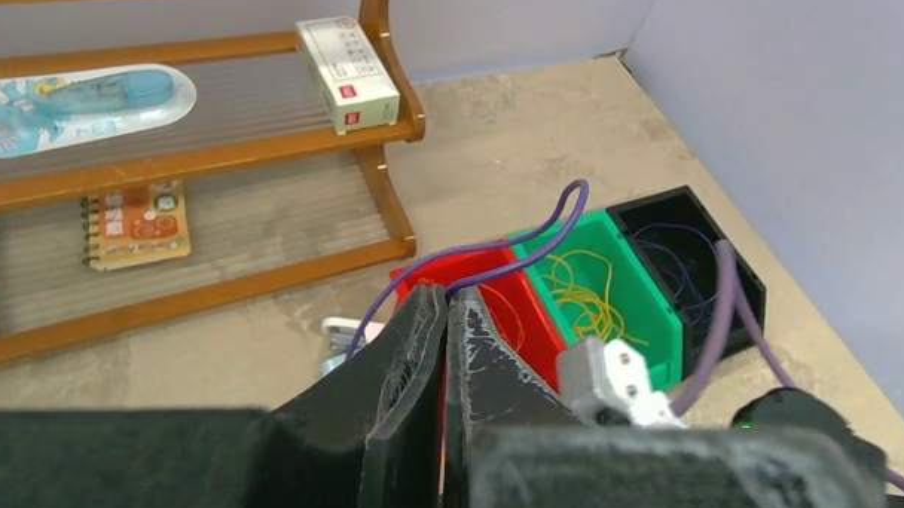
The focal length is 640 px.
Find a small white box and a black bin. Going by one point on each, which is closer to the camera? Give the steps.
Small white box: pixel (356, 86), depth: about 52.7 cm
Black bin: pixel (668, 228), depth: about 73.9 cm
Depths: 52.7 < 73.9
Closer: small white box
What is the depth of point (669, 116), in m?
0.954
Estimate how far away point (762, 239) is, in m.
0.815
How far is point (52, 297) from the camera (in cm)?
54.6
